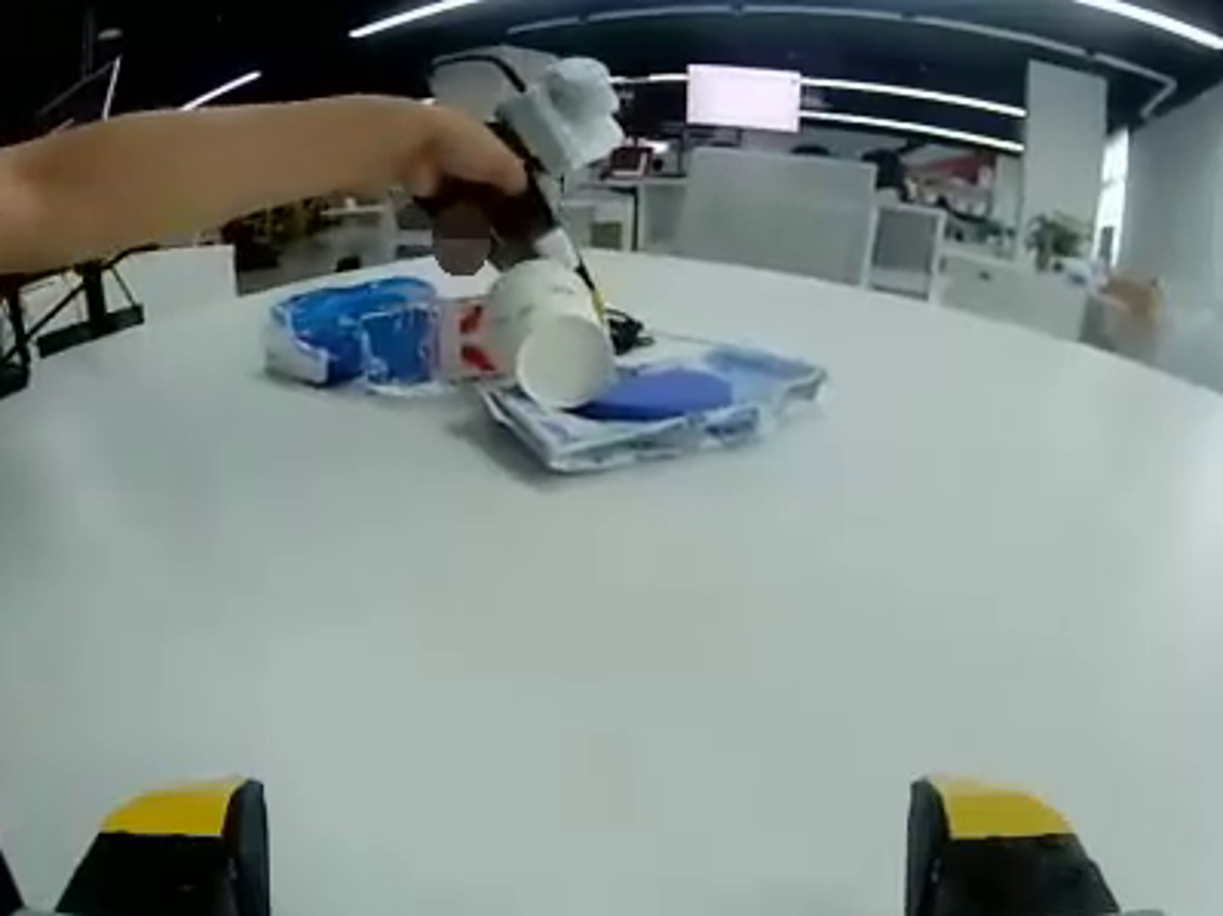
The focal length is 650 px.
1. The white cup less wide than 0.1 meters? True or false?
True
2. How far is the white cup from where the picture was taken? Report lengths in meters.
0.327 meters
